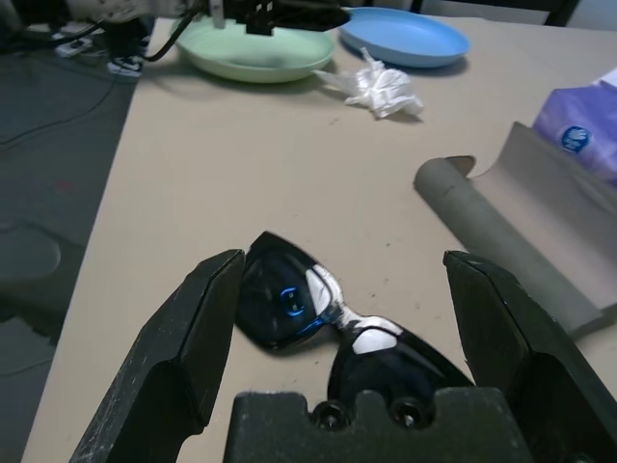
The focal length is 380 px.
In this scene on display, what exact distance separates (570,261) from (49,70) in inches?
95.77

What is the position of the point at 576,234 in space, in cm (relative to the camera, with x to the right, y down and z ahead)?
(18.8, 0.3, 26.3)

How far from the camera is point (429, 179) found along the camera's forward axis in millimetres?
284

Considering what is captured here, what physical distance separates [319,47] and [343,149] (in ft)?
0.728

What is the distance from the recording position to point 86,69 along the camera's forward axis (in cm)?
200.8

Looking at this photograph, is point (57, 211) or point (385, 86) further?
point (57, 211)

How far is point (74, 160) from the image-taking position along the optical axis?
146.6 centimetres

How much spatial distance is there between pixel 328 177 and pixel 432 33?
42.1cm

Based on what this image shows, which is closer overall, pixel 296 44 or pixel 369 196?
pixel 369 196

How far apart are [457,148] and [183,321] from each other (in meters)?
0.332

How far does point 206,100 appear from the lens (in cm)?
34.2

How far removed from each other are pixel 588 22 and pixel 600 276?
72.10 inches

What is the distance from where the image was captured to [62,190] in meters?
1.338

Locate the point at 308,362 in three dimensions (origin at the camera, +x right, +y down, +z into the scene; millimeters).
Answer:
(0, 62, 179)

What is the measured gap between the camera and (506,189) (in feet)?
1.004

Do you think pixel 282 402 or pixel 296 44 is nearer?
pixel 282 402

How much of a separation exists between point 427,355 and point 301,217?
0.118 meters

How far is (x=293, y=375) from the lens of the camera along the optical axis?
17.3 cm

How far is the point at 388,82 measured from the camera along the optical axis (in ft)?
1.252

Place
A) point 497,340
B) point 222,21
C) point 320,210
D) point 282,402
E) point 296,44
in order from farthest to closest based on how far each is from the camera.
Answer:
point 296,44, point 222,21, point 320,210, point 497,340, point 282,402

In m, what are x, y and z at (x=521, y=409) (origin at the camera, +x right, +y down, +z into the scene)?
(0.047, 0.039, 0.083)

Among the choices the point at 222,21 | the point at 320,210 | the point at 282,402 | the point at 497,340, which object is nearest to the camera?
the point at 282,402

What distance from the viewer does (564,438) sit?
0.071 metres
